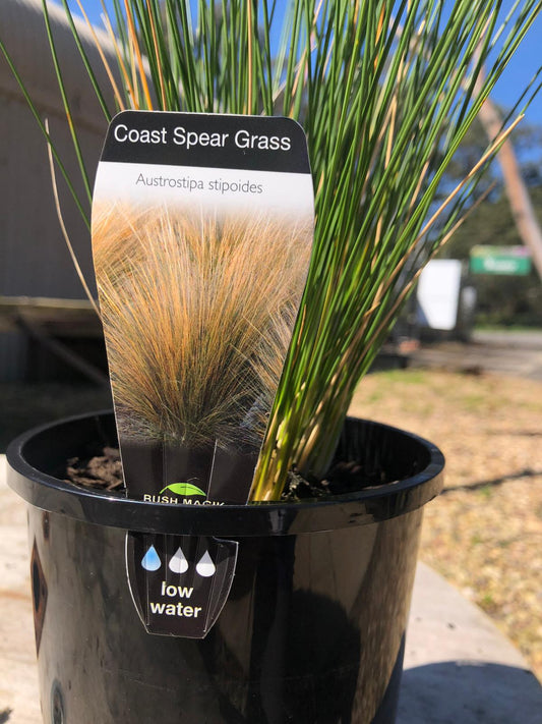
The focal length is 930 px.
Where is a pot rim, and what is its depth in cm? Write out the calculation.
Position in the image: (226, 514)
Edges: (9, 484), (430, 499)
Size in the image = sqrt((430 - 9)**2 + (499 - 484)**2) = 421 px
Actual size ~ 14.2 cm
Depth = focal length * actual size / size in the image = 930 * 14.2 / 421 = 31.4 cm
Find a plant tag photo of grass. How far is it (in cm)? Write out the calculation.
Position in the image: (197, 327)
Edges: (177, 632), (209, 115)
Size in the image = sqrt((209 - 177)**2 + (632 - 115)**2) = 518 px
Actual size ~ 17.4 cm
Depth = focal length * actual size / size in the image = 930 * 17.4 / 518 = 31.2 cm
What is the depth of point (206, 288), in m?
0.313
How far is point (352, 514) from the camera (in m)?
0.318
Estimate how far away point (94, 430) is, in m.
0.442
